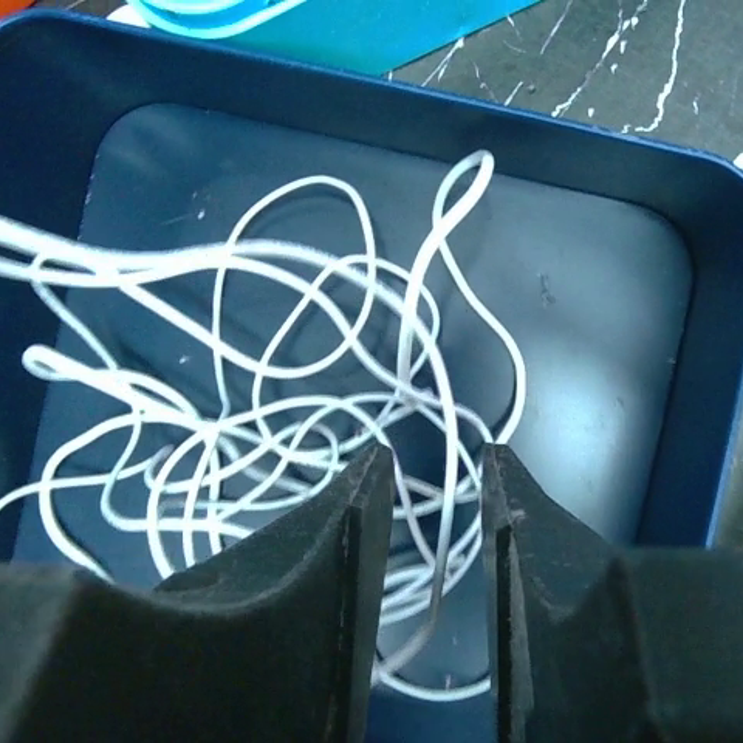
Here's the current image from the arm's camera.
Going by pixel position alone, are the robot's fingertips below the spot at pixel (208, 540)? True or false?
False.
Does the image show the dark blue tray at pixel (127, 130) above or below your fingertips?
Above.
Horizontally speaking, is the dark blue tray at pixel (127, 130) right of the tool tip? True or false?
False.
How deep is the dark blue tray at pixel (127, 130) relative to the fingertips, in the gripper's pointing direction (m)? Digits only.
0.102
